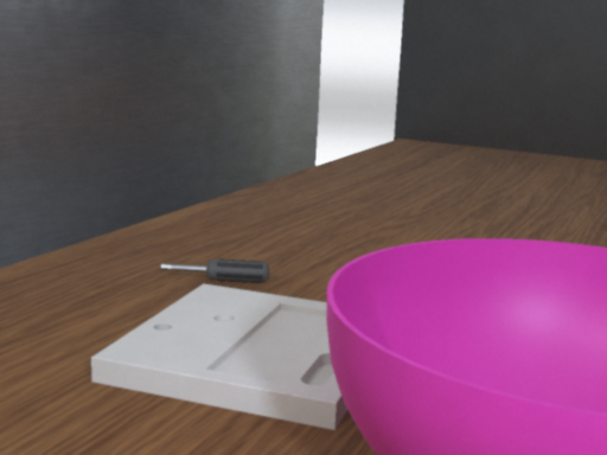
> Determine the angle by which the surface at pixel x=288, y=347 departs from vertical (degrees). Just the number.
90
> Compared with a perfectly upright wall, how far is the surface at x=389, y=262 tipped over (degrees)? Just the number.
2
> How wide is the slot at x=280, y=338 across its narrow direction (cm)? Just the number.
5
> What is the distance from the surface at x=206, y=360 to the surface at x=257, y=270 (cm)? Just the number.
22
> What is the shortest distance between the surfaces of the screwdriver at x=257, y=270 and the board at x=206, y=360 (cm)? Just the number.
6
